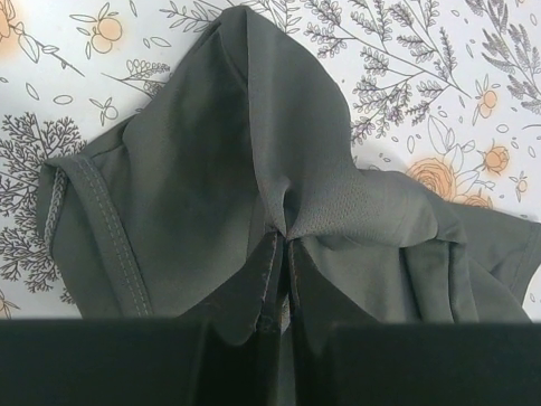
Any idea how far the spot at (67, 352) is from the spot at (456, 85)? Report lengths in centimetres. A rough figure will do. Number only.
27
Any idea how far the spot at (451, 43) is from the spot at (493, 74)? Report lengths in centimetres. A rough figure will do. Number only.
4
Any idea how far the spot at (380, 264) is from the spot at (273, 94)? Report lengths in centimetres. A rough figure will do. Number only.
11
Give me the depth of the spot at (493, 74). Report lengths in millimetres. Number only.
264
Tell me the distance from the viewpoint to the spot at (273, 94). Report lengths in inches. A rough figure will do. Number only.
7
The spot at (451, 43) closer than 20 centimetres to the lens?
No
